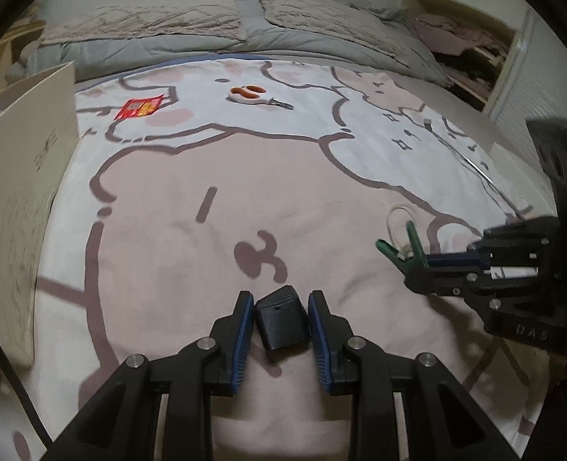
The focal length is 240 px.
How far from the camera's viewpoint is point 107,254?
12.3 centimetres

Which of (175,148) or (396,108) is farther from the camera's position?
(396,108)

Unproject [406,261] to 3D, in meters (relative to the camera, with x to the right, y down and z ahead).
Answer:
(0.086, 0.021, 0.150)

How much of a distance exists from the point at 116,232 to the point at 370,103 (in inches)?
17.43

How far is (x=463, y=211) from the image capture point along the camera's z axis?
0.710ft

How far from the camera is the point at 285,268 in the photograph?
140mm

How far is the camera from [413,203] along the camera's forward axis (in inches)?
8.01

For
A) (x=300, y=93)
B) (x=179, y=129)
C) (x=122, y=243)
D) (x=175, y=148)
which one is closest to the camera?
(x=122, y=243)

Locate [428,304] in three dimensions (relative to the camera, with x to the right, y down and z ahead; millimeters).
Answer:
(101, 50, 137)

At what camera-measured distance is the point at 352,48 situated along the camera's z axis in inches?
27.05

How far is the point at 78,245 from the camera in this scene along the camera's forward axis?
0.122 m

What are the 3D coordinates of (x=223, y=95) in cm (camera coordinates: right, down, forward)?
(-8.4, -19.3, 29.3)

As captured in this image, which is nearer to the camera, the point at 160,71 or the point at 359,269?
the point at 359,269

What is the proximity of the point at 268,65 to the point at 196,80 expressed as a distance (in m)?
0.143

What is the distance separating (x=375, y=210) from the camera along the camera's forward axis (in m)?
0.185

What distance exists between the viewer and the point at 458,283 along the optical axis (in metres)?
0.114

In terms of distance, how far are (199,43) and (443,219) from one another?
733 mm

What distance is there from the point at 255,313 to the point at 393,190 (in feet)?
0.571

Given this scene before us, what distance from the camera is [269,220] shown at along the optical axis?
161 millimetres

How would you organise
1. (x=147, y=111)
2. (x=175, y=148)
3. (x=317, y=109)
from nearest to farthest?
(x=175, y=148), (x=147, y=111), (x=317, y=109)

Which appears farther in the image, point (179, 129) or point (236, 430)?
point (179, 129)

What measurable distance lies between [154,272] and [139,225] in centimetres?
4.0

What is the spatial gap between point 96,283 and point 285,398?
4.98 inches
